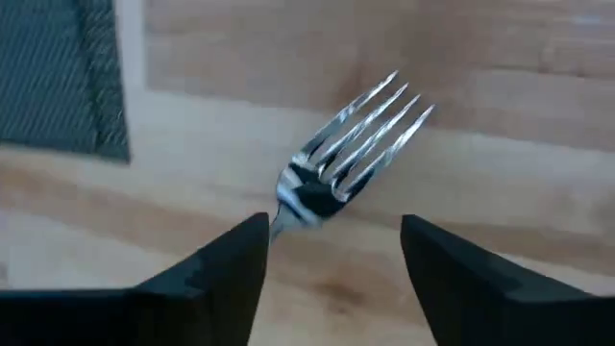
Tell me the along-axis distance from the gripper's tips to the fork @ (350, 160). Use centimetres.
About 2.5 cm.
